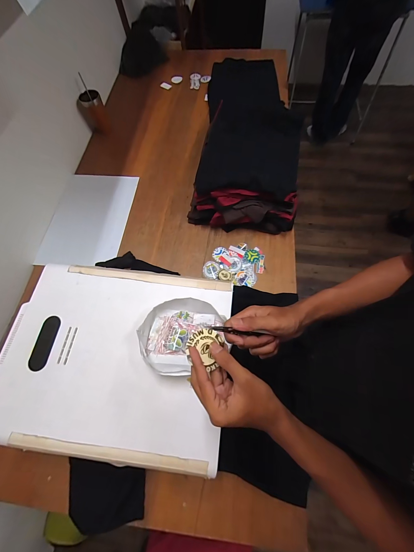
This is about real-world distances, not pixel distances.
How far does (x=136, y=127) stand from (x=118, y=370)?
41.28 inches

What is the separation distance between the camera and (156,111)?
1082mm

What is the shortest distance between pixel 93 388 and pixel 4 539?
136.7cm

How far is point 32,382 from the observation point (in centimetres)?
53.3

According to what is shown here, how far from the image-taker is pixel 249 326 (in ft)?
1.145

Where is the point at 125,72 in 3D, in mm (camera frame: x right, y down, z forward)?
(-413, -1038, 1185)

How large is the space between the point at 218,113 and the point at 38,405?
1.048 m

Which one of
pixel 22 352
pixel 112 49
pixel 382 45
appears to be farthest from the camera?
pixel 382 45

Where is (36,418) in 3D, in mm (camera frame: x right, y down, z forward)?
(-352, 294, 506)

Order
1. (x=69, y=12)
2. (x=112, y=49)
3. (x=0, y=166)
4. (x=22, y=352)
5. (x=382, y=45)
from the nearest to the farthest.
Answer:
(x=22, y=352) < (x=0, y=166) < (x=69, y=12) < (x=112, y=49) < (x=382, y=45)

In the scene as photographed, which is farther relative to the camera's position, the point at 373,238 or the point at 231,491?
the point at 373,238

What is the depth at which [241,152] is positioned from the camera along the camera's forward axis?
0.976 meters

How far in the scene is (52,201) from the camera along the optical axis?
0.901 m

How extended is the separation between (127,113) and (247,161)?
0.589 metres

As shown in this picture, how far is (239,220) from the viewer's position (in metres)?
0.785

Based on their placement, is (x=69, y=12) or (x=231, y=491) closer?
(x=231, y=491)

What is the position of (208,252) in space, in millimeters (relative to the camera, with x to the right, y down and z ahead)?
(7, -82, 819)

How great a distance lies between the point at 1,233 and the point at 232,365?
35.55 inches

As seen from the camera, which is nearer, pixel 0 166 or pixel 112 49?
pixel 0 166

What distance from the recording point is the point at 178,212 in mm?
874

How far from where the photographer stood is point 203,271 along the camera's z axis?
79.1cm

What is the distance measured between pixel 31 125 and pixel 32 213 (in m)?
0.314

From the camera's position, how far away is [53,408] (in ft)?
1.679
